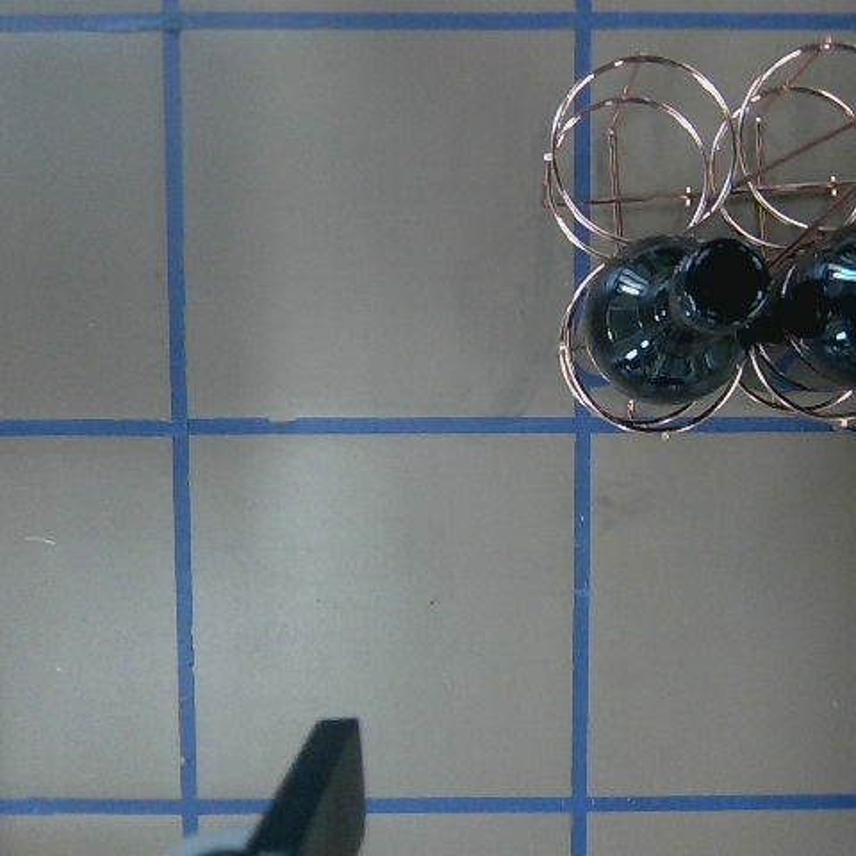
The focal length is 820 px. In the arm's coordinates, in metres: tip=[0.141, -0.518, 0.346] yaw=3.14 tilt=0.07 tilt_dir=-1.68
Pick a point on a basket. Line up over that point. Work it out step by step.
Basket: at (641, 123)
Where the gripper would land: (564, 512)
Error right in the image ≈ 0.051 m
Error up in the image ≈ 0.233 m
Image right, in the arm's axes = (cos(yaw), sin(yaw)) = (cos(3.14), sin(3.14)) = (-1.000, 0.002)
Image up, in the arm's axes = (-sin(yaw), cos(yaw)) = (-0.002, -1.000)
Move = error right × image right + error up × image up = 0.051 × (-1.000, 0.002) + 0.233 × (-0.002, -1.000) = (-0.051, -0.233) m
Target = tip + move = (0.141, -0.518) + (-0.051, -0.233) = (0.090, -0.751) m
Length of the move = √((-0.051)² + (-0.233)²) = 0.239 m
Lined up already (within 0.02 m)? 0.239 ≥ 0.02, so no
